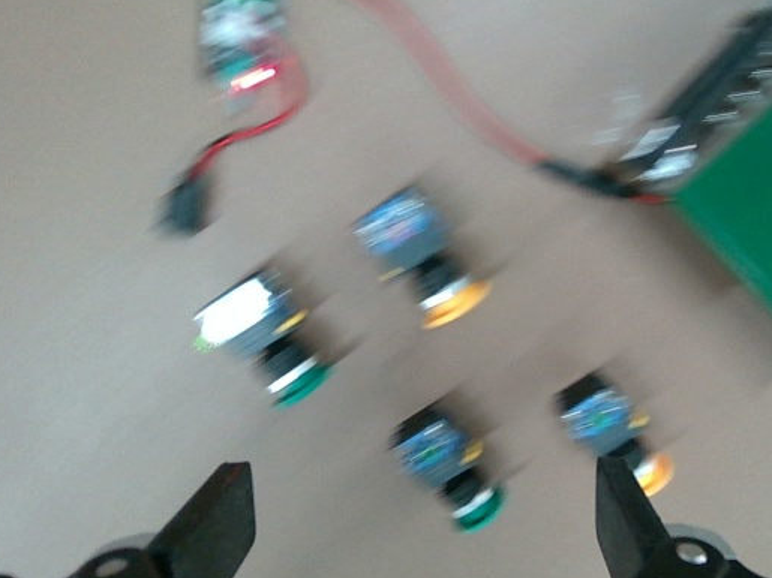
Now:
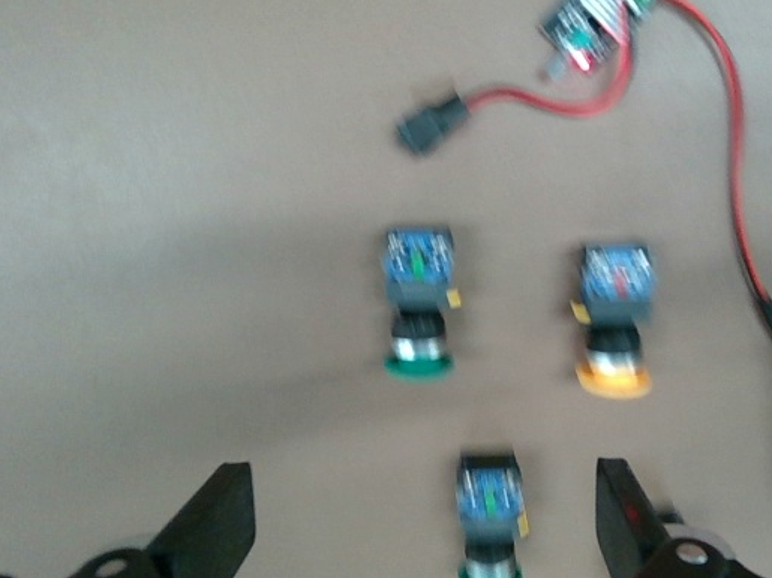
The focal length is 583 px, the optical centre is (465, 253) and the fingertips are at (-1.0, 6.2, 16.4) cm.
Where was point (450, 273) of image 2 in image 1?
[283, 301]
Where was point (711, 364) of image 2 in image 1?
[540, 237]
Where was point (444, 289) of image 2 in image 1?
[277, 319]
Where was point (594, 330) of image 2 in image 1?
[418, 275]
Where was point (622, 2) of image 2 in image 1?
[249, 13]
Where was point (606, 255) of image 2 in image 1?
[373, 217]
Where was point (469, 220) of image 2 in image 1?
[272, 251]
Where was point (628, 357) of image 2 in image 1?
[463, 277]
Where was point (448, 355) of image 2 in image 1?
[330, 362]
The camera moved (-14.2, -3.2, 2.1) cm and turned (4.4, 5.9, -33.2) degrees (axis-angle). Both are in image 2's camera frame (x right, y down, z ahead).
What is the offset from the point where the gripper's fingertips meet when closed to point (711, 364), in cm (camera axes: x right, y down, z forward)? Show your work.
In image 1: (540, 237)
Lens distortion: small
Corrected for the turn = (540, 237) rotated by (-4.4, -5.9, 33.2) degrees = (467, 306)
Disparity in x = 467 - 711 = -244 px
Pixels from centre = 467 - 465 = 2 px
Depth = (focal length * move right - pixels from centre * move ahead) / disparity = (583 * (-14.2) - 2 * 2.1) / (-244) = (-8278.6 - 4.2) / (-244) = -8282.8 / (-244) = 33.9 cm
Right of the camera = (x - centre x) * depth / focal length = (711 - 465) * 33.9 / 583 = 14.3 cm
Down from the camera = (y - centre y) * depth / focal length = (364 - 253) * 33.9 / 583 = 6.5 cm
From the fingertips = (right, down, depth) - fingertips = (14.3, 6.5, 33.9) - (-1.0, 6.2, 16.4) = (15.3, 0.3, 17.5) cm
Between the fingers? no
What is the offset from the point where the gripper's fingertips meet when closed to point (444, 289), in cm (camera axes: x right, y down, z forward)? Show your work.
In image 1: (277, 319)
Lens distortion: small
Corrected for the turn = (277, 319) rotated by (-4.4, -5.9, 33.2) degrees = (192, 229)
Disparity in x = 192 - 444 = -252 px
Pixels from centre = 192 - 465 = -273 px
Depth = (focal length * move right - pixels from centre * move ahead) / disparity = (583 * (-14.2) - (-273) * 2.1) / (-252) = (-8278.6 - (-573.3)) / (-252) = -7705.3 / (-252) = 30.6 cm
Right of the camera = (x - centre x) * depth / focal length = (444 - 465) * 30.6 / 583 = -1.1 cm
Down from the camera = (y - centre y) * depth / focal length = (289 - 253) * 30.6 / 583 = 1.9 cm
From the fingertips = (right, down, depth) - fingertips = (-1.1, 1.9, 30.6) - (-1.0, 6.2, 16.4) = (-0.1, -4.3, 14.2) cm
Between the fingers? no
